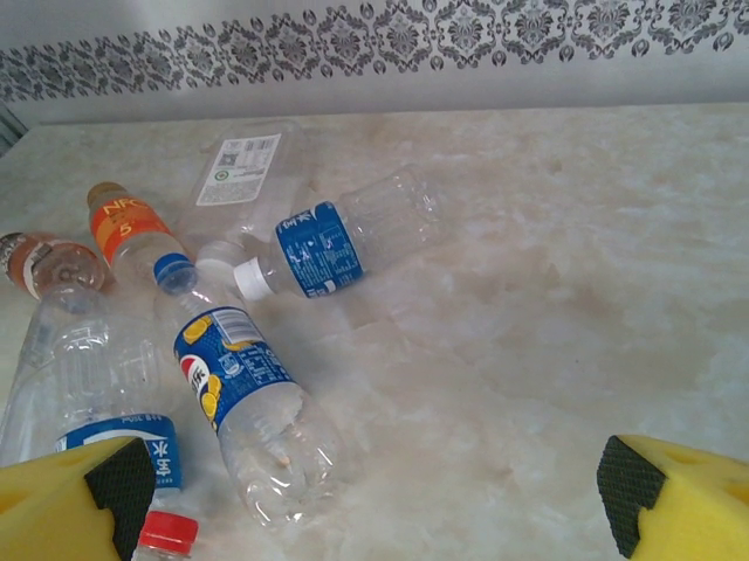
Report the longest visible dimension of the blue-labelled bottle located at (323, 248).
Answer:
16.0 cm
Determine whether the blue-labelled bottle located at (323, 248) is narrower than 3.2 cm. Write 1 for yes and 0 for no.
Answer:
0
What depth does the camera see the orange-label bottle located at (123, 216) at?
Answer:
39.1 cm
